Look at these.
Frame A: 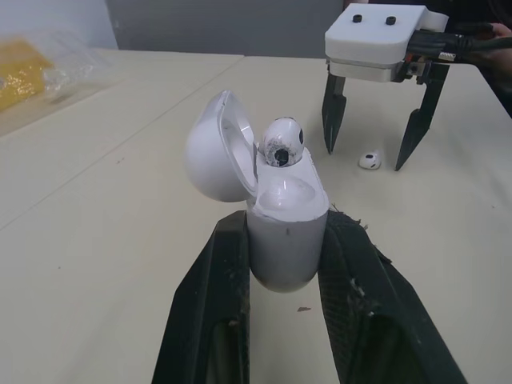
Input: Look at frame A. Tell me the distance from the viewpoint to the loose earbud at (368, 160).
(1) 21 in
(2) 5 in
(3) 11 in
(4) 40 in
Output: 3
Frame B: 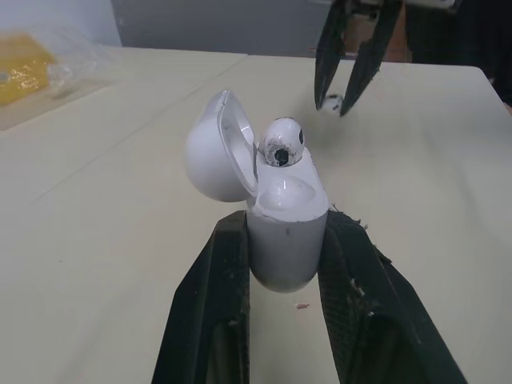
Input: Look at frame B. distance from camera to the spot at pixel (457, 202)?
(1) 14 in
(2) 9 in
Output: 2
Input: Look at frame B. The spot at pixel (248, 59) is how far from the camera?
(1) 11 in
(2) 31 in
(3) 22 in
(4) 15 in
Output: 3
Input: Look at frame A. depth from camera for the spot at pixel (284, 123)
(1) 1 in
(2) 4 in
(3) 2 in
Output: 2
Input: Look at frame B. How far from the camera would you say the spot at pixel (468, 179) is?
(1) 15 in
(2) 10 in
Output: 2
